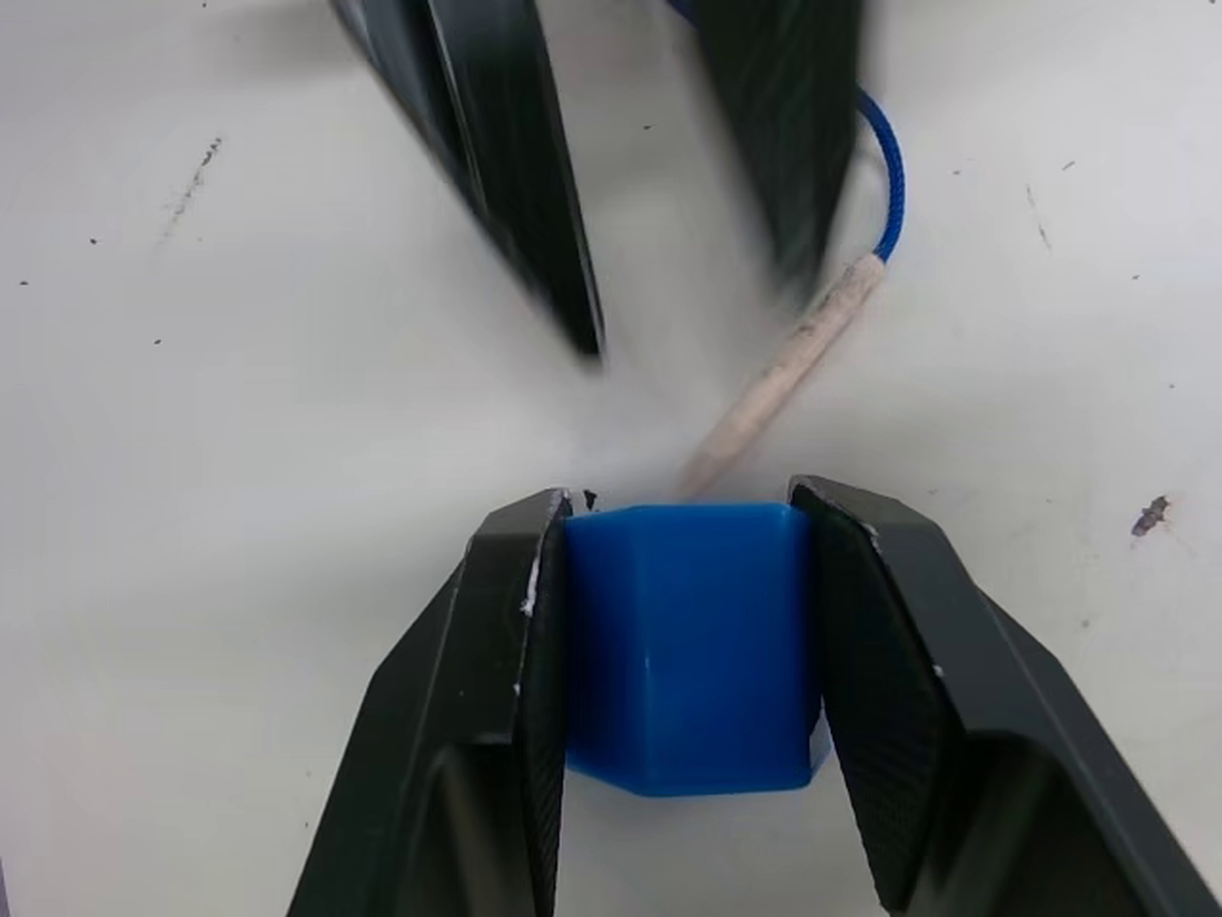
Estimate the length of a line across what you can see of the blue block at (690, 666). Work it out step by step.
Actual span ≈ 2.9 cm
Opposite edges: (687, 508), (693, 794)
Apparent span = √((693 − 687)² + (794 − 508)²) = 286 px
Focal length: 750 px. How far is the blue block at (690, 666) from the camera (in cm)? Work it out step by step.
Depth = focal length × actual span ÷ apparent span = 750 × 2.9 ÷ 286 = 7.6 cm
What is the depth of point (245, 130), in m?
0.119
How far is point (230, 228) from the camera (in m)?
0.115
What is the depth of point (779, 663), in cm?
7.8
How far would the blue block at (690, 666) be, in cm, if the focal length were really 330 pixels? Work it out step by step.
Depth = focal length × actual span ÷ apparent span = 330 × 2.9 ÷ 286 = 3.3 cm
